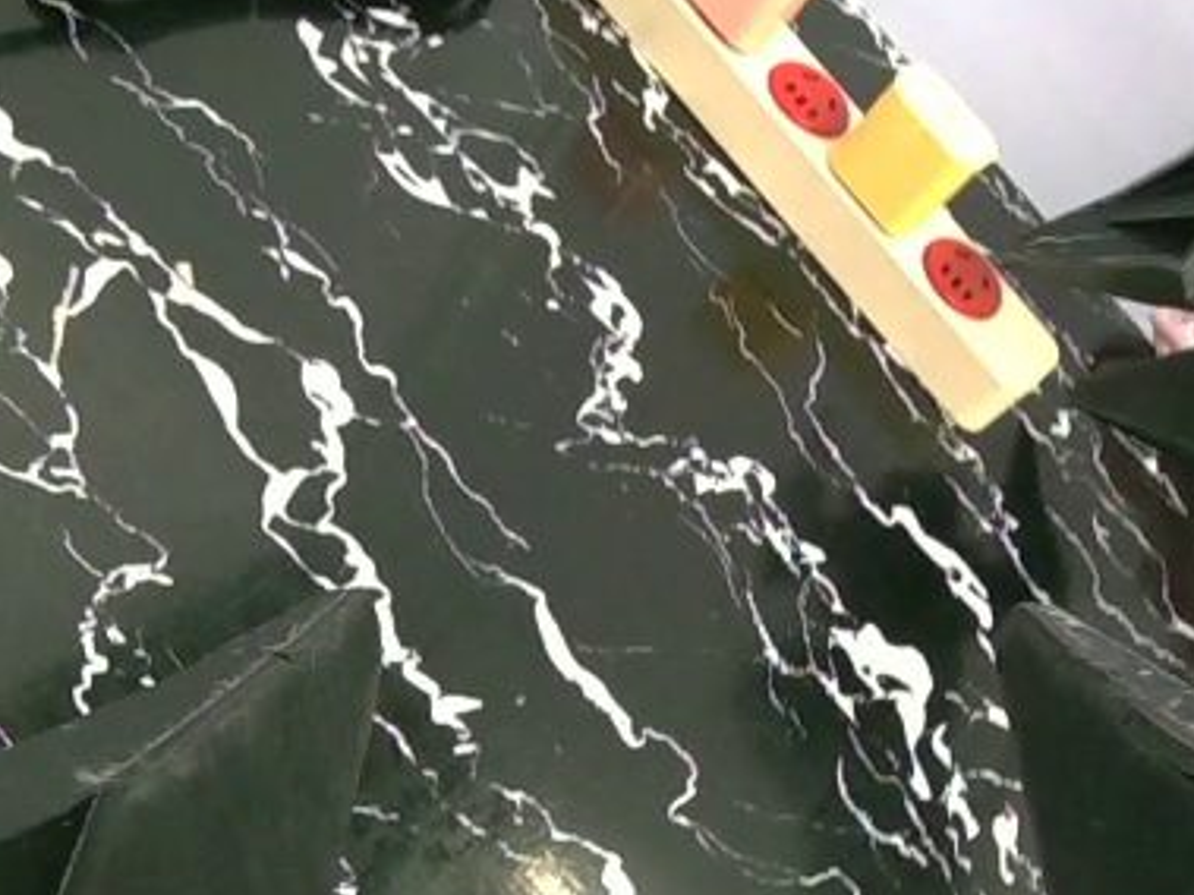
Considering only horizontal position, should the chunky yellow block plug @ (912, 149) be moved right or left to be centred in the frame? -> left
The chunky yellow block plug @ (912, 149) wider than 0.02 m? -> yes
